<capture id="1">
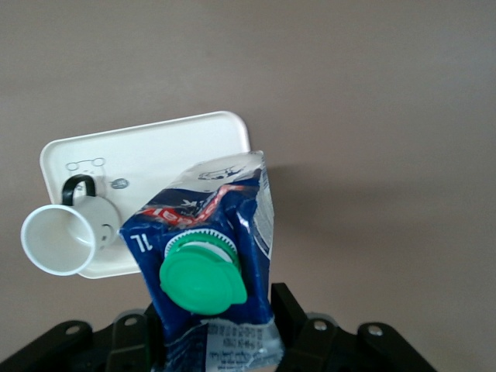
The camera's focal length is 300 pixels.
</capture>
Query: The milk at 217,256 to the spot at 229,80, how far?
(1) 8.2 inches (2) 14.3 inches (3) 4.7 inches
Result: (2)
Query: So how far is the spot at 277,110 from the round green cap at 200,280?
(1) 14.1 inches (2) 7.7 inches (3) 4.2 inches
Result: (1)
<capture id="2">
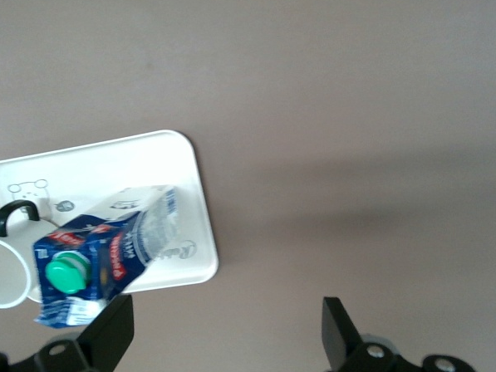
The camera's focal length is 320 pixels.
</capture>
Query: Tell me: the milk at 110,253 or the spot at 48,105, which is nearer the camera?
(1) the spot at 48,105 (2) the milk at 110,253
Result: (2)
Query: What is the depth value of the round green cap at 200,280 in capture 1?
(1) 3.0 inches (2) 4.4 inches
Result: (2)
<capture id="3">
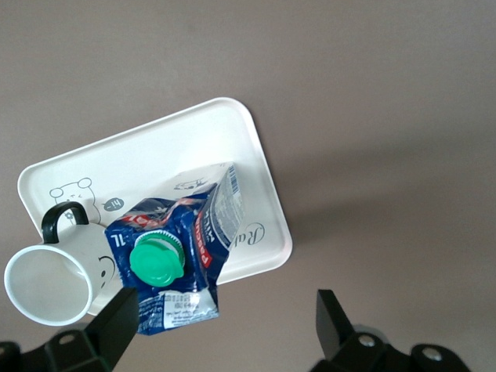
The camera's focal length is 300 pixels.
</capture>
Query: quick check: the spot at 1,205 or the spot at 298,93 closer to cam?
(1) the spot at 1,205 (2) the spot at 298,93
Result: (2)
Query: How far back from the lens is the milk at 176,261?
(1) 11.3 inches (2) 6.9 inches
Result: (2)
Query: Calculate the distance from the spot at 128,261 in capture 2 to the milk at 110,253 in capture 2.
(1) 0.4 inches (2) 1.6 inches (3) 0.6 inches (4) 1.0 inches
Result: (2)
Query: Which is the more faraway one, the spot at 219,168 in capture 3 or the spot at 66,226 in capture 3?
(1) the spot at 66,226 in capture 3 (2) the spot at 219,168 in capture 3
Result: (1)
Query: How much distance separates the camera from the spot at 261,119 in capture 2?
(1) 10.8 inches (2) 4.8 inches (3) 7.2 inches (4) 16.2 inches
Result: (4)
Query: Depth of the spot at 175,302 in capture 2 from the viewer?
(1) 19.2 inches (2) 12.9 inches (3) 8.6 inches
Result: (1)
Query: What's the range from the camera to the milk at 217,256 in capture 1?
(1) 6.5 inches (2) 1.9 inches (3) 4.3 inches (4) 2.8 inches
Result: (3)
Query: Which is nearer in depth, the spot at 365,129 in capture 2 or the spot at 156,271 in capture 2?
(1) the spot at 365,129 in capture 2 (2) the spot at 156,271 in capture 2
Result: (1)
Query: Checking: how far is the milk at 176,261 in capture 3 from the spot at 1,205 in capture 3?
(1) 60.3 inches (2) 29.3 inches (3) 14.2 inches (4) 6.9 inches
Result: (3)
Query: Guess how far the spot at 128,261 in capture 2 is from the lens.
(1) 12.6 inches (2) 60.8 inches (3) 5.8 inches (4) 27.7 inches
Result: (1)
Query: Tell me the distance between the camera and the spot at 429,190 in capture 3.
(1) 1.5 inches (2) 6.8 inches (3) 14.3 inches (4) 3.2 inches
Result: (3)
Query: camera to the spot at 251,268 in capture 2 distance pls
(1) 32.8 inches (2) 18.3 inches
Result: (2)
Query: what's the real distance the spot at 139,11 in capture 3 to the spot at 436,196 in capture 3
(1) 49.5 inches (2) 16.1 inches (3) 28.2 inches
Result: (2)
